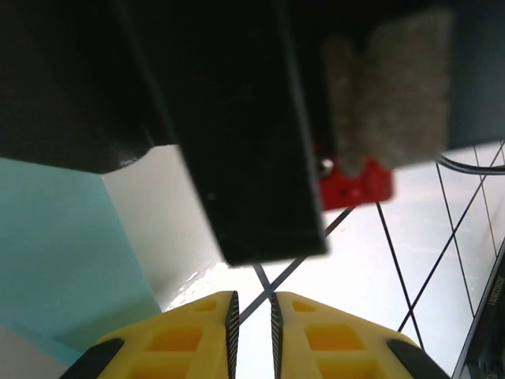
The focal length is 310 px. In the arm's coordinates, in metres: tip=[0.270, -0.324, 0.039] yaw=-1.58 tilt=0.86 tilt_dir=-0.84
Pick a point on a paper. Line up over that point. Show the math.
Paper: at (55, 253)
Spot straight below the gripper: (202, 287)
Gap right in the picture ~ -0.048 m
Gap up in the picture ~ 0.017 m
Picture right, in the arm's axes = (cos(yaw), sin(yaw)) = (cos(-1.58), sin(-1.58)) = (-0.009, -1.000)
Picture up, in the arm's axes = (-sin(yaw), cos(yaw)) = (1.000, -0.009)
Move = gap right * picture right + gap up * picture up = -0.048 * (-0.009, -1.000) + 0.017 * (1.000, -0.009) = (0.017, 0.048) m
New position = tip + move = (0.270, -0.324) + (0.017, 0.048) = (0.287, -0.276) m
Distance to move = sqrt(0.017**2 + 0.048**2) = 0.051 m
Lined up to begin with (within 0.02 m)? 0.051 >= 0.02, so no
